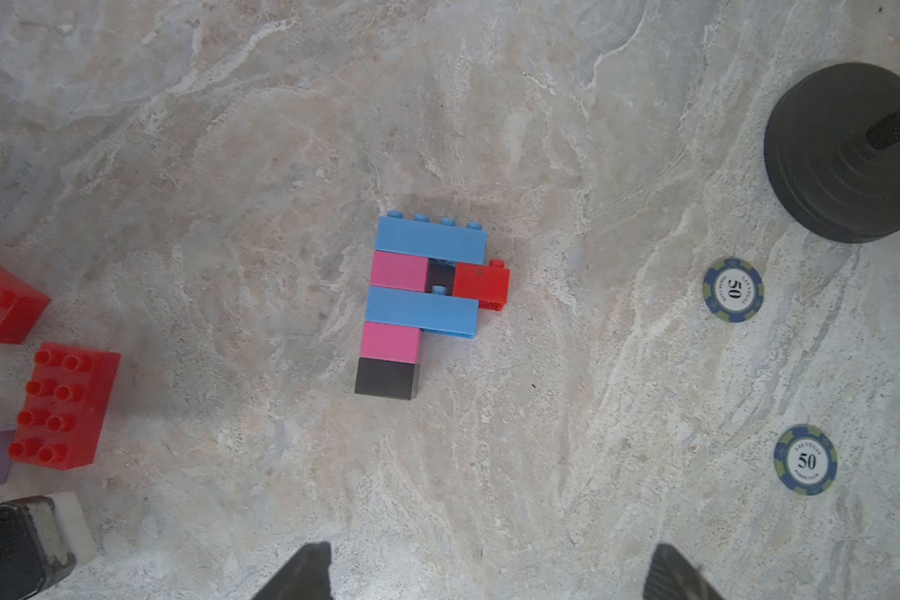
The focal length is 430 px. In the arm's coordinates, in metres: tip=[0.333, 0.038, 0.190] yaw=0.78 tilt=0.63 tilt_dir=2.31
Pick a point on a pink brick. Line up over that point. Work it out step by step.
Pink brick: pixel (389, 342)
Where the gripper would land: (476, 453)
Gap right in the image ≈ -0.051 m
Gap up in the image ≈ 0.061 m
Image right, in the arm's axes = (cos(yaw), sin(yaw)) = (cos(0.78), sin(0.78)) = (0.711, 0.703)
Image up, in the arm's axes = (-sin(yaw), cos(yaw)) = (-0.703, 0.711)
Move = gap right × image right + gap up × image up = -0.051 × (0.711, 0.703) + 0.061 × (-0.703, 0.711) = (-0.079, 0.008) m
Goal = tip + move = (0.333, 0.038) + (-0.079, 0.008) = (0.254, 0.046) m
Distance to move = √((-0.079)² + 0.008²) = 0.079 m
Lined up to begin with (within 0.02 m)? 0.079 ≥ 0.02, so no
